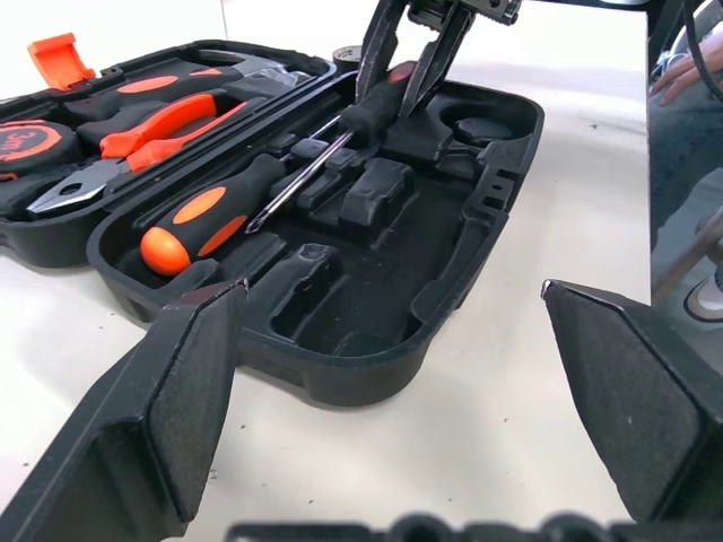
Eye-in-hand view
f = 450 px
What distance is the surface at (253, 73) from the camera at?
The surface at (253, 73) lies at roughly 30.8 cm from the camera.
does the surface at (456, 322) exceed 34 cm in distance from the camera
No
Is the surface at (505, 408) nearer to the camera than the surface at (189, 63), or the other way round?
Between the surface at (189, 63) and the surface at (505, 408), the lens is nearest to the surface at (505, 408).
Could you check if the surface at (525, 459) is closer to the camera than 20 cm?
Yes
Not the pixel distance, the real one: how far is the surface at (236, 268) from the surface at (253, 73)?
As the crow flies, the surface at (236, 268) to the surface at (253, 73) is 19.2 cm.
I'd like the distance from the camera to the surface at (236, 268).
The depth of the surface at (236, 268) is 17.6 cm.
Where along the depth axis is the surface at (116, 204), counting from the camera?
From where the picture was taken, the surface at (116, 204) is about 18.5 cm away.
